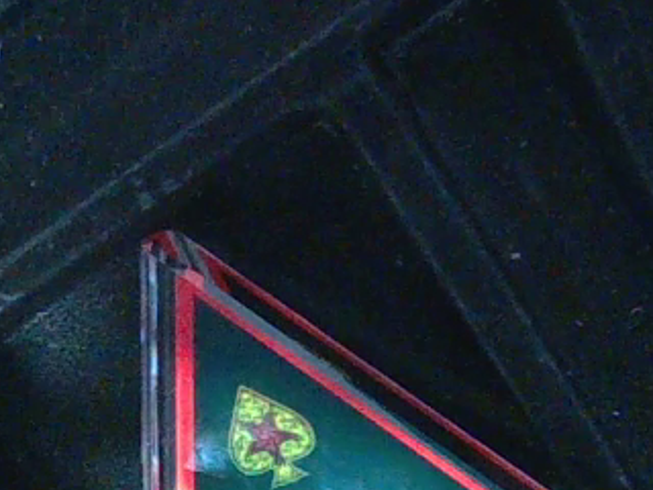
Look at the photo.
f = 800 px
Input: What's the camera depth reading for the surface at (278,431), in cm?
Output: Approximately 10.3 centimeters
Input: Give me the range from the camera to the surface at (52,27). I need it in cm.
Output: Approximately 10.6 centimeters
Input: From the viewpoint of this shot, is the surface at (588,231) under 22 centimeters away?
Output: Yes
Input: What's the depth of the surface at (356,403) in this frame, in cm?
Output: Approximately 10.2 centimeters
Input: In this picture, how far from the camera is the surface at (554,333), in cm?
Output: Approximately 10.6 centimeters
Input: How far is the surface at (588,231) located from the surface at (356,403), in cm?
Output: Approximately 3.7 centimeters
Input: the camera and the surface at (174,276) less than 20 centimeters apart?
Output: Yes
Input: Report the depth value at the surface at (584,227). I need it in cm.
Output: Approximately 10.4 centimeters
